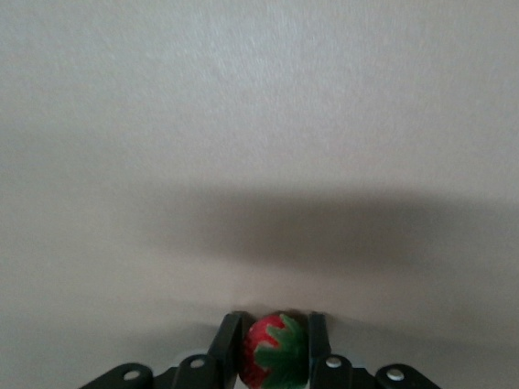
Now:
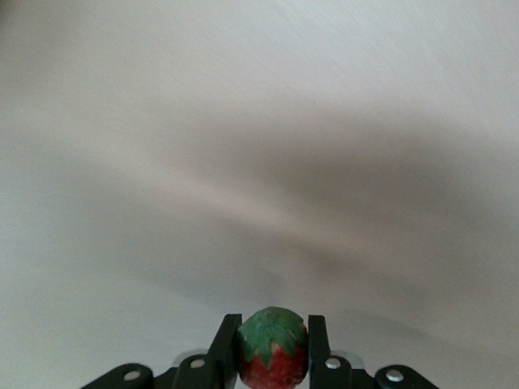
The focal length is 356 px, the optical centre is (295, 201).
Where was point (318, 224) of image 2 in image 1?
[149, 267]
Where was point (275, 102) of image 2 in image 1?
[69, 153]
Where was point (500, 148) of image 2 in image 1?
[294, 146]
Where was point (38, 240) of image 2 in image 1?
out of view
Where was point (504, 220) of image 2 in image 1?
[327, 217]
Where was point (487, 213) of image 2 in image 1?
[308, 214]
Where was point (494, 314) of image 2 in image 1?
[359, 321]
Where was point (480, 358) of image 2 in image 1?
hidden
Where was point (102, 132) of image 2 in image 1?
out of view
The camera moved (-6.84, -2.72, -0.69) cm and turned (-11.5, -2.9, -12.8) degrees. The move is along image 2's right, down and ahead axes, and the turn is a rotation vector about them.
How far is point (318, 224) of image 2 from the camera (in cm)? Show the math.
Same point in image 1: (149, 267)
Lens distortion: small
Corrected for the turn = (149, 267) rotated by (11.5, 2.9, 12.8) degrees = (168, 164)
Disparity in x = 168 − 318 = -150 px
Pixels from centre = 168 − 295 = -127 px
Depth = (focal length × move right − pixels from centre × move ahead) / disparity = (356 × (-6.84) − (-127) × (-0.69)) / (-150) = (-2435.04 − 87.63) / (-150) = -2522.67 / (-150) = 16.8 cm
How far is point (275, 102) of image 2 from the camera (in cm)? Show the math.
Same point in image 1: (69, 153)
Lens distortion: small
Corrected for the turn = (69, 153) rotated by (11.5, 2.9, 12.8) degrees = (105, 31)
Disparity in x = 105 − 275 = -170 px
Pixels from centre = 105 − 295 = -190 px
Depth = (focal length × move right − pixels from centre × move ahead) / disparity = (356 × (-6.84) − (-190) × (-0.69)) / (-170) = (-2435.04 − 131.1) / (-170) = -2566.14 / (-170) = 15.1 cm
